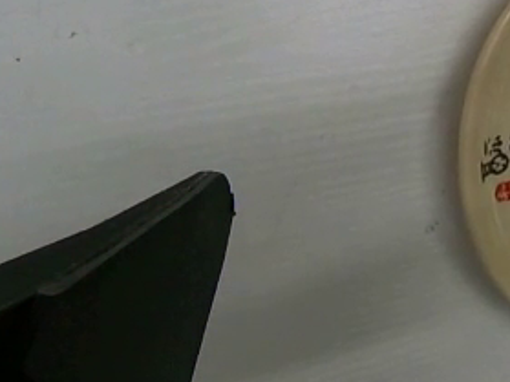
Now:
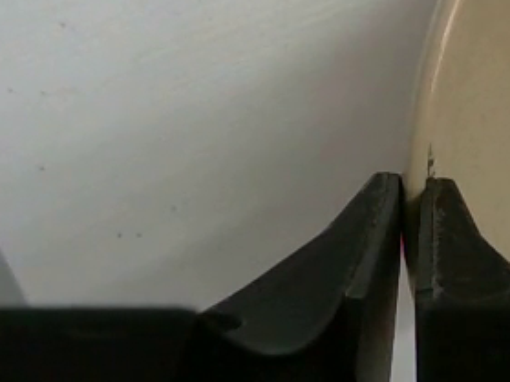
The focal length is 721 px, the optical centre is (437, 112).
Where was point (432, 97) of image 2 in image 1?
moved
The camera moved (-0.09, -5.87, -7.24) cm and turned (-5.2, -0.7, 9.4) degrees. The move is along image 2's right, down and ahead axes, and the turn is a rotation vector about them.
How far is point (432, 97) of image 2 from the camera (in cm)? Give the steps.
Match in image 1: it moved, so can't triangulate
Estimated depth ≈ 14.3 cm
